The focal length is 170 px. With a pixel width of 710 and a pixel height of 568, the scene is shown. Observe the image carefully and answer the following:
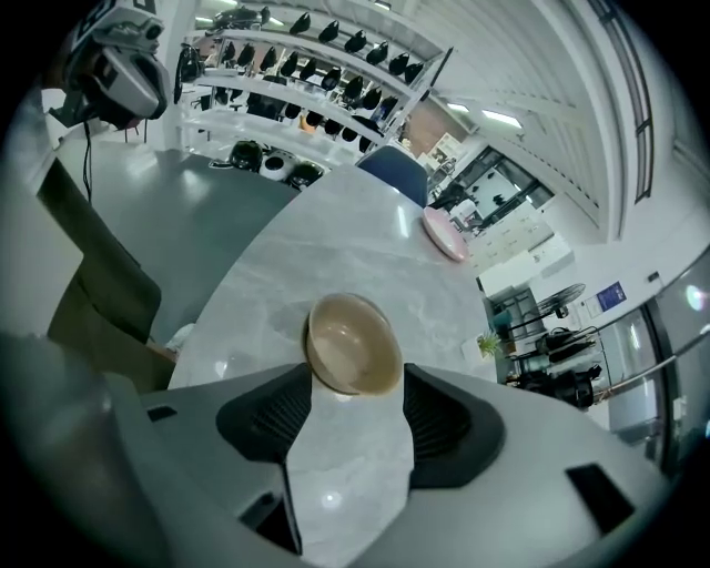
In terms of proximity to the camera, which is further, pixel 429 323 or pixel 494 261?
pixel 494 261

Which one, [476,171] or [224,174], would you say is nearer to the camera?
[224,174]

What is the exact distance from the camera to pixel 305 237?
28.6 cm

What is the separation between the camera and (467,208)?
3.534 m

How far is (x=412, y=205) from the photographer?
610 millimetres

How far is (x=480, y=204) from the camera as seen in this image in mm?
3871

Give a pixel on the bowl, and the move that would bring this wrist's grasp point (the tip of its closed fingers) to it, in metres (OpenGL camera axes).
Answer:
(353,344), offset (0.004, -0.031, -0.119)

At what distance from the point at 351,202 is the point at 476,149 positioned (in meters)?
6.996

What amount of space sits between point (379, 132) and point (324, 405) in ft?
5.741

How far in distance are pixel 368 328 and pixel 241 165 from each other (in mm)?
1876

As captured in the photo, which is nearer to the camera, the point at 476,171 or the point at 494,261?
the point at 494,261

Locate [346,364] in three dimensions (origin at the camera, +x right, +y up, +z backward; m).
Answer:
(-0.012, -0.106, -0.209)

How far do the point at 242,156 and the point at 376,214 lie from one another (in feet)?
5.504

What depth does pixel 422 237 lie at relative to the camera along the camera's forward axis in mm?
509

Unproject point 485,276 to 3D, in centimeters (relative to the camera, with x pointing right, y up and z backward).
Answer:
(239.1, 13.3, -265.9)

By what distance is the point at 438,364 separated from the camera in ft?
0.972

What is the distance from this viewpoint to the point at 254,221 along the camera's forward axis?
109.1 cm

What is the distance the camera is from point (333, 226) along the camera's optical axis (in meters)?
0.334
